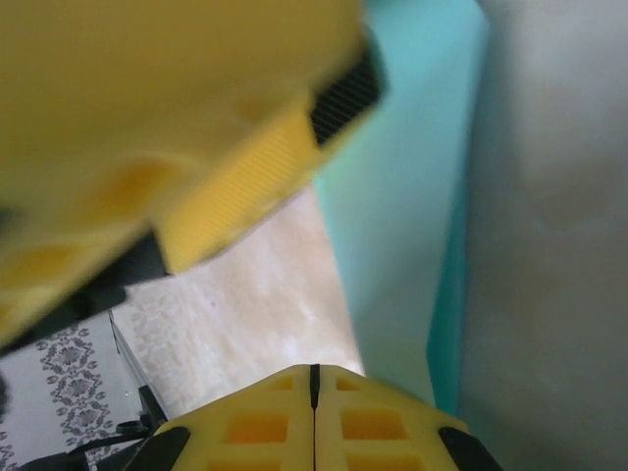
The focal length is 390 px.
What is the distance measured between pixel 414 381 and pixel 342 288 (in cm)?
2.9

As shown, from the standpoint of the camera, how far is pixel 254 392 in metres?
0.08

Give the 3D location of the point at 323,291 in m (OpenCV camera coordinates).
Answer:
(0.003, 0.015, 0.110)

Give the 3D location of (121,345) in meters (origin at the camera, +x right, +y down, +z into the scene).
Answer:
(-0.294, 0.162, 0.584)

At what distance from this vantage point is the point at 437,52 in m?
0.07

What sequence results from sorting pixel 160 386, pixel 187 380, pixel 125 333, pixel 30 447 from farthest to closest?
1. pixel 30 447
2. pixel 125 333
3. pixel 160 386
4. pixel 187 380

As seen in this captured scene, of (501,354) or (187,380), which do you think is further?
(187,380)

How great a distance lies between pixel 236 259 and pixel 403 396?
98mm

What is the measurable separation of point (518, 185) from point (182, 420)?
0.07 meters

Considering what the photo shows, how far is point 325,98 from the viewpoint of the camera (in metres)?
0.07

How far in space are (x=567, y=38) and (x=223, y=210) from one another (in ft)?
0.22

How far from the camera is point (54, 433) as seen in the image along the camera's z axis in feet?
1.99

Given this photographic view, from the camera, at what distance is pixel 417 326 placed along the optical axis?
0.08m

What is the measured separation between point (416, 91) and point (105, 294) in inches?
3.35

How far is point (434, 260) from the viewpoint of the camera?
0.08 m

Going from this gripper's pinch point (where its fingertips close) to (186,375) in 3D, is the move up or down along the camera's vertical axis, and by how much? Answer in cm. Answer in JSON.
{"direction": "down", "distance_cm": 6.1}

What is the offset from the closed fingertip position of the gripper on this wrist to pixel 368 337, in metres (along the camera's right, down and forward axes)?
(0.013, -0.010, 0.006)

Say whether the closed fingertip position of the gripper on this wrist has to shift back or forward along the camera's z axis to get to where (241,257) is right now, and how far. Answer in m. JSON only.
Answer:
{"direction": "forward", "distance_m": 0.057}

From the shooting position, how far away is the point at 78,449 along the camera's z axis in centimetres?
36.8

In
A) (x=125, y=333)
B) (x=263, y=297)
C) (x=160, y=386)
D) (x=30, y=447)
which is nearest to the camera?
(x=263, y=297)

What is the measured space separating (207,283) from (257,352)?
0.05 m

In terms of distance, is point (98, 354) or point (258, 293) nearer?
point (258, 293)

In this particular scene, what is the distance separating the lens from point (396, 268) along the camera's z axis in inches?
3.36

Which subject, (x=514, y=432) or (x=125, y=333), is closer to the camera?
(x=514, y=432)

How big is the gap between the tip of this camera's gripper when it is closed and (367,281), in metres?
0.03

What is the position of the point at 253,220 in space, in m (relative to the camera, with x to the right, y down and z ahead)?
(-0.014, -0.004, 0.089)

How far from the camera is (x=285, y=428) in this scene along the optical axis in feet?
0.23
